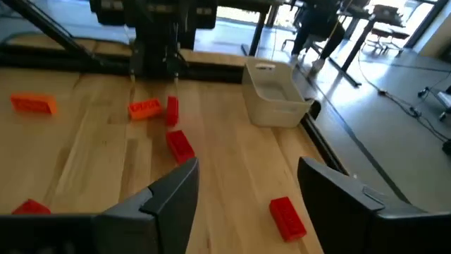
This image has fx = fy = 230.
As the camera sees it, on which side, right or left, is the orange block near <143, 109> free to be touched without a sideways swipe also catching the red block near <292, 229>?
left
Which of the two gets the smaller horizontal pixel coordinate, the orange block near <143, 109> or the red block near <292, 229>?
the orange block
